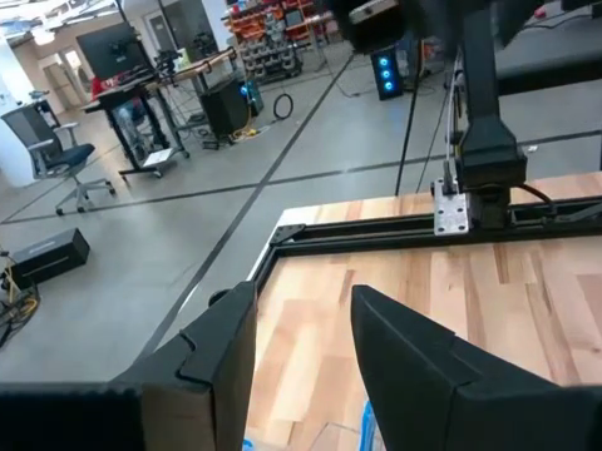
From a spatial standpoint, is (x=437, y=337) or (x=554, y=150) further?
(x=554, y=150)

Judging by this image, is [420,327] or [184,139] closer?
[420,327]

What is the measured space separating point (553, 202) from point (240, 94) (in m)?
4.451

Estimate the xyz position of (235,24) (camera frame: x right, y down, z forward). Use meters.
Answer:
(-0.911, -2.756, 5.502)

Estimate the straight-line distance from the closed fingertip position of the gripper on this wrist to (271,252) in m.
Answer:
0.654

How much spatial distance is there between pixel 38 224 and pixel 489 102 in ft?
15.062

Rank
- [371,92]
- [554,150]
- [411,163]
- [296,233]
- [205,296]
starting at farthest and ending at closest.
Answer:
[371,92] → [411,163] → [554,150] → [205,296] → [296,233]

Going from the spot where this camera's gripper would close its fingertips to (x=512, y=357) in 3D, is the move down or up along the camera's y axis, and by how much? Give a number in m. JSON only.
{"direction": "down", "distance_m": 0.127}

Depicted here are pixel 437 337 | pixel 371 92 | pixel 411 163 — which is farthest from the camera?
pixel 371 92

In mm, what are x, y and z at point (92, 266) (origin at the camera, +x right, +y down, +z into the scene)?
(-1586, 309, 2947)

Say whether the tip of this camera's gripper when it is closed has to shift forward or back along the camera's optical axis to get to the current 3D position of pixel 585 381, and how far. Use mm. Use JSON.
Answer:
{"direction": "forward", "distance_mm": 316}

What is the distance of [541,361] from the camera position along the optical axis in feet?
1.493

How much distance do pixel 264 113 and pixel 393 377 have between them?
521.2 centimetres

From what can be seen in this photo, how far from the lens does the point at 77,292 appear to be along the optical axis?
267.6 cm

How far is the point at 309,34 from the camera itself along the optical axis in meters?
5.901

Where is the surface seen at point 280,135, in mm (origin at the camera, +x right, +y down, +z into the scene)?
(-225, -928, 4215)

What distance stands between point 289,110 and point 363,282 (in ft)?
14.512

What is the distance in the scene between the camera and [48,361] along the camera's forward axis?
2122 millimetres

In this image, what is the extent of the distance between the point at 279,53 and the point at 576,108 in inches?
154.17

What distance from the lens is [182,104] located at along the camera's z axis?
497.9 centimetres

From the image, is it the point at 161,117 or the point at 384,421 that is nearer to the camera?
the point at 384,421

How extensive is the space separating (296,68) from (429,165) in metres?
3.728

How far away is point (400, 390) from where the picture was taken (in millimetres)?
77

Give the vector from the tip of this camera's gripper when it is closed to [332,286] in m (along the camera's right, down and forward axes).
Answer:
(0.048, 0.077, 0.543)

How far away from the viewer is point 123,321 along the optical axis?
2247 millimetres

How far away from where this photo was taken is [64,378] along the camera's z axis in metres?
1.965

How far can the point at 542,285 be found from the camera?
0.545 m
